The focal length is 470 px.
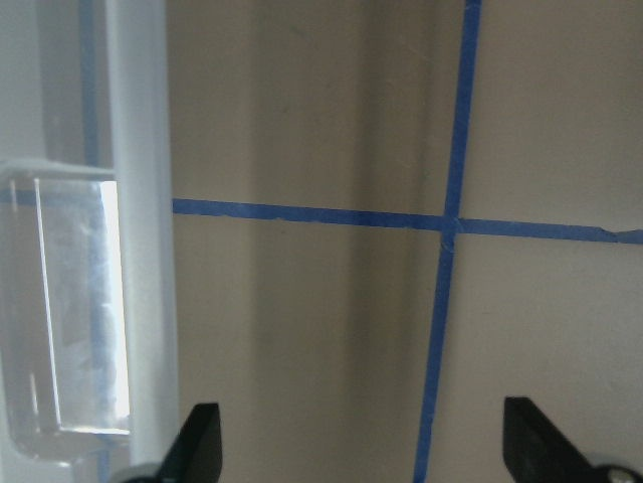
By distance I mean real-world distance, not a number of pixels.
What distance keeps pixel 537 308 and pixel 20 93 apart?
371 millimetres

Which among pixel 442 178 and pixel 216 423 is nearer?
pixel 216 423

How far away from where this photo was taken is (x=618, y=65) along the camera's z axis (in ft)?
0.96

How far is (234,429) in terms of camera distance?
344 millimetres

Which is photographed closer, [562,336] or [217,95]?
[217,95]

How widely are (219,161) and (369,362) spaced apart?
17.3 cm

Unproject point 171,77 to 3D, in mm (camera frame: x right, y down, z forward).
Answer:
(-97, -104, 296)

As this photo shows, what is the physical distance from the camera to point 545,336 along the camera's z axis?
329 millimetres

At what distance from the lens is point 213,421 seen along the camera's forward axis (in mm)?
138

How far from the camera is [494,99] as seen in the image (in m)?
0.30

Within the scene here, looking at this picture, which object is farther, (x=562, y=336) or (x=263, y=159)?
(x=562, y=336)

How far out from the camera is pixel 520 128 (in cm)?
30.1

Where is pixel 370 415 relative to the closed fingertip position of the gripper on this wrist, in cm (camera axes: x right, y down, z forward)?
(2.2, 6.9, 18.1)

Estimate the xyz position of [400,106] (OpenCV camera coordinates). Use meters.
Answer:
(0.049, -0.087, 0.299)

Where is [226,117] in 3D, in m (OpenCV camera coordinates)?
(-0.062, -0.080, 0.301)

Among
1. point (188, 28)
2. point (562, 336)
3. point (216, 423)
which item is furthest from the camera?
point (562, 336)

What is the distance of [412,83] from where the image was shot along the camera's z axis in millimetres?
296

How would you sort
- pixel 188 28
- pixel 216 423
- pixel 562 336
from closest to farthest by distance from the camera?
pixel 216 423
pixel 188 28
pixel 562 336

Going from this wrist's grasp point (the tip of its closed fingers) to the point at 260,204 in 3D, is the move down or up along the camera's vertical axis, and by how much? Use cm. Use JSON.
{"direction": "up", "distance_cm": 8.2}

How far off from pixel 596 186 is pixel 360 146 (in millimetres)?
159

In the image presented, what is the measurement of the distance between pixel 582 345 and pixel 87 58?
15.09 inches

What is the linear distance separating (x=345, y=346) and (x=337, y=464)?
0.308ft

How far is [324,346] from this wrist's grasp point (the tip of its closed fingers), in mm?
172

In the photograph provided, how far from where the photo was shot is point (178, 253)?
0.32m

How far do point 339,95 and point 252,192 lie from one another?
0.08 meters

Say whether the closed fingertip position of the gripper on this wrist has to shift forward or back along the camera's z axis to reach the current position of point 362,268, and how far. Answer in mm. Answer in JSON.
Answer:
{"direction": "forward", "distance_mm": 159}

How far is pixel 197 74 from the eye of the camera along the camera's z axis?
0.30 metres
